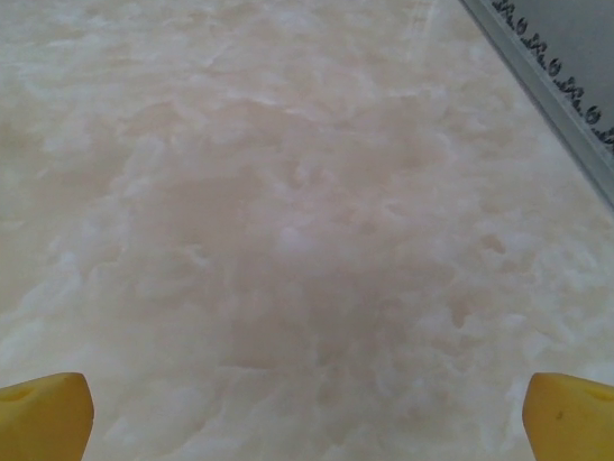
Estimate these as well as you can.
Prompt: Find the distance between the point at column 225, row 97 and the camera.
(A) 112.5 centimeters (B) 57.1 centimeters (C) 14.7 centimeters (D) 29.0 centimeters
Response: (D) 29.0 centimeters

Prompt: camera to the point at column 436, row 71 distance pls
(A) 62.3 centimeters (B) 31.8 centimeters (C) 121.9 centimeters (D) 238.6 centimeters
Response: (B) 31.8 centimeters

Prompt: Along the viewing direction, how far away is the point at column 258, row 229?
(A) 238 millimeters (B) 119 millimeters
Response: (A) 238 millimeters

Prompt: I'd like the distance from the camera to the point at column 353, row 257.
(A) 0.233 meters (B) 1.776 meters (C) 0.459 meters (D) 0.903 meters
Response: (A) 0.233 meters

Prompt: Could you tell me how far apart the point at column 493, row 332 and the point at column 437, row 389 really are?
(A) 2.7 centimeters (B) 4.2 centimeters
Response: (B) 4.2 centimeters

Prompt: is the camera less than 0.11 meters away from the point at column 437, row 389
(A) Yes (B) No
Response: (B) No

